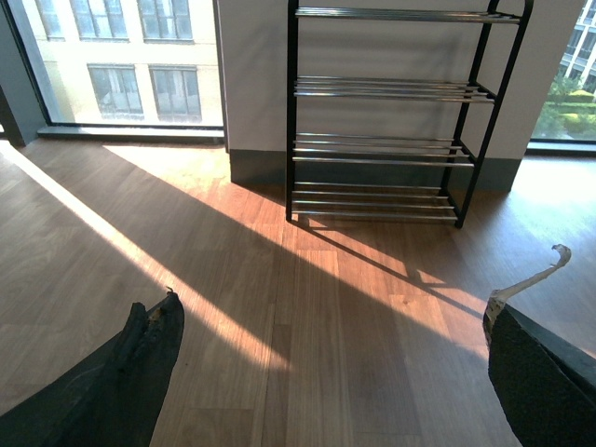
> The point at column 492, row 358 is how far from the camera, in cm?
9.1 centimetres
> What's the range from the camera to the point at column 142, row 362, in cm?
7.8 centimetres
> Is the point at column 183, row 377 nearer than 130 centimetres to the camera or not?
Yes
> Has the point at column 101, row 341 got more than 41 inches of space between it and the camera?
No
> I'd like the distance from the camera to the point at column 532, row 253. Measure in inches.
35.7 inches
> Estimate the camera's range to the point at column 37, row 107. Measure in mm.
1508 millimetres
